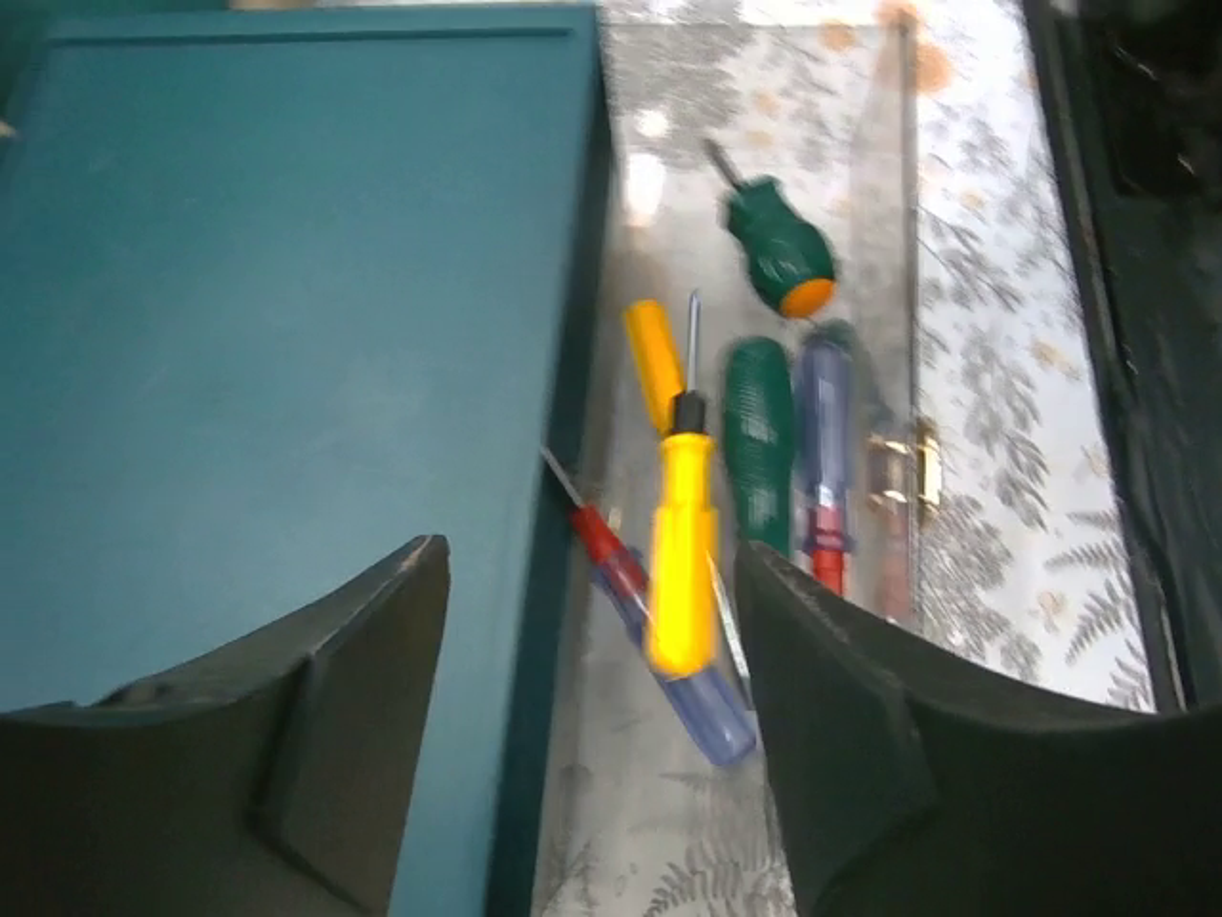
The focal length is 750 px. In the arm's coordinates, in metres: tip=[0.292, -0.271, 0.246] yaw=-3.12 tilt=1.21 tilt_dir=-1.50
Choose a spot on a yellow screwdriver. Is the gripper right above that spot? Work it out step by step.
Yellow screwdriver: pixel (684, 520)
Going straight down, the gripper lands at: (637, 633)
Offset right in the picture: about 0.019 m
Offset up in the picture: about 0.036 m
Picture right, in the arm's axes = (cos(yaw), sin(yaw)) = (cos(-3.12), sin(-3.12)) = (-1.000, -0.022)
Picture up, in the arm's axes = (-sin(yaw), cos(yaw)) = (0.022, -1.000)
Move = offset right * picture right + offset up * picture up = 0.019 * (-1.000, -0.022) + 0.036 * (0.022, -1.000) = (-0.018, -0.036) m
New position = tip + move = (0.292, -0.271) + (-0.018, -0.036) = (0.274, -0.307) m
Distance to move = sqrt((-0.018)^2 + (-0.036)^2) = 0.040 m
Lined up (within 0.02 m)? 0.040 >= 0.02, so no
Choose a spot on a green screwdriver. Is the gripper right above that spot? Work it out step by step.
Green screwdriver: pixel (791, 268)
Going straight down, the gripper lands at: (637, 633)
Offset right in the picture: about 0.063 m
Offset up in the picture: about 0.132 m
Picture right, in the arm's axes = (cos(yaw), sin(yaw)) = (cos(-3.12), sin(-3.12)) = (-1.000, -0.022)
Picture up, in the arm's axes = (-sin(yaw), cos(yaw)) = (0.022, -1.000)
Move = offset right * picture right + offset up * picture up = 0.063 * (-1.000, -0.022) + 0.132 * (0.022, -1.000) = (-0.060, -0.133) m
New position = tip + move = (0.292, -0.271) + (-0.060, -0.133) = (0.232, -0.404) m
Distance to move = sqrt((-0.060)^2 + (-0.133)^2) = 0.146 m
Lined up (within 0.02 m)? 0.146 >= 0.02, so no
